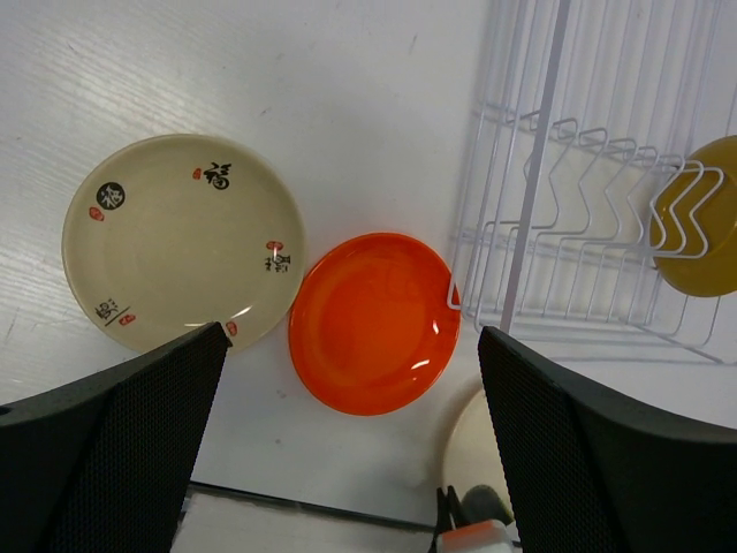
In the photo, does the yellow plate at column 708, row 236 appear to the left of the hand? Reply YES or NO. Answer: NO
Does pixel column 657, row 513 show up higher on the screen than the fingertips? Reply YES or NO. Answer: NO.
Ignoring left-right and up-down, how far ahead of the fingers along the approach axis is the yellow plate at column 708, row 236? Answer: 20.8 centimetres more.
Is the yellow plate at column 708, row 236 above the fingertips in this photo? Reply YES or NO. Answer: YES.
